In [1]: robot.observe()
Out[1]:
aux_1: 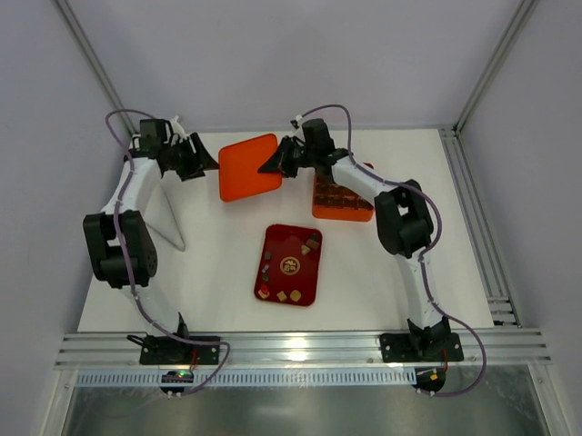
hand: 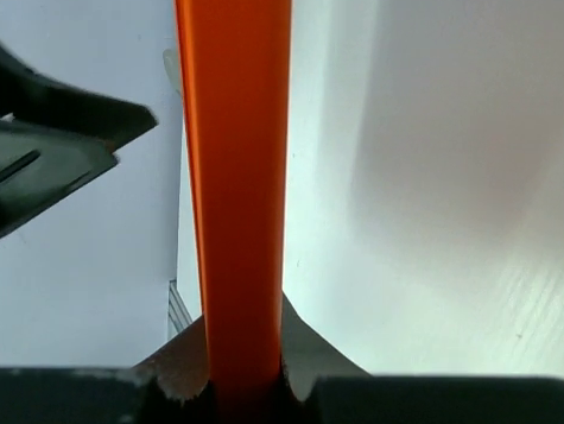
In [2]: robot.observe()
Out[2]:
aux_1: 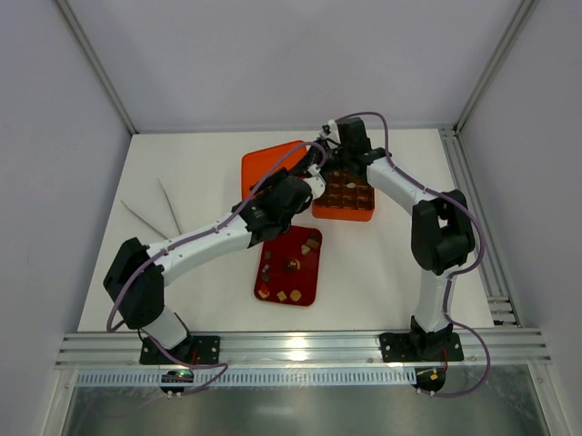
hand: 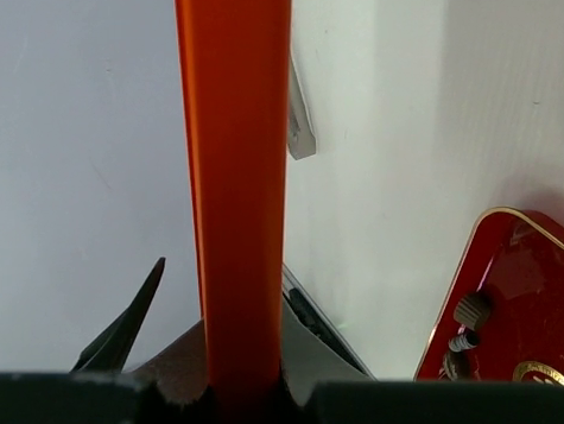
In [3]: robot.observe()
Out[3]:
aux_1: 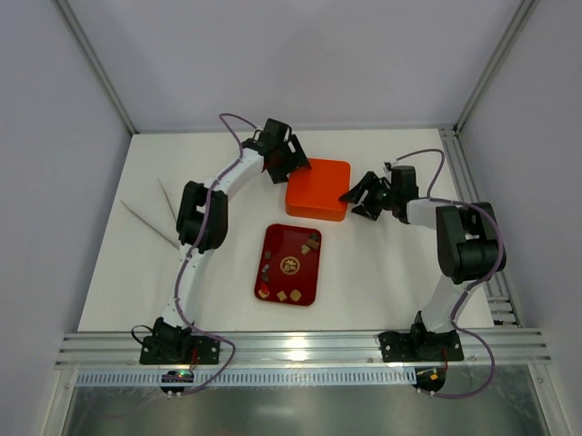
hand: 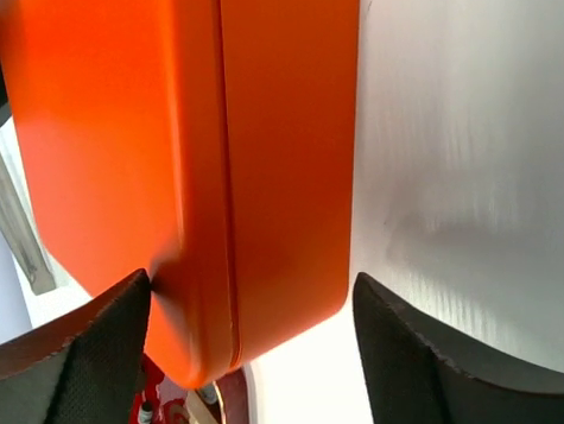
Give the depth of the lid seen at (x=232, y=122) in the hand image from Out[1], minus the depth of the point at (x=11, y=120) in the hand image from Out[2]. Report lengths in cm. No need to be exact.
-56 cm

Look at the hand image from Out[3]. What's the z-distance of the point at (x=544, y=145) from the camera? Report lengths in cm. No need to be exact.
11 cm

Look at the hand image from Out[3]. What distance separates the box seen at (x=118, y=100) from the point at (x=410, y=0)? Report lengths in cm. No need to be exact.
9 cm

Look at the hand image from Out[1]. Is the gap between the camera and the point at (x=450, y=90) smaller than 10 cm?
No

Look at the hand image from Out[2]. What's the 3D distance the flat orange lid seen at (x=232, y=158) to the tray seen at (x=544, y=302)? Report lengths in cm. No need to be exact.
28 cm

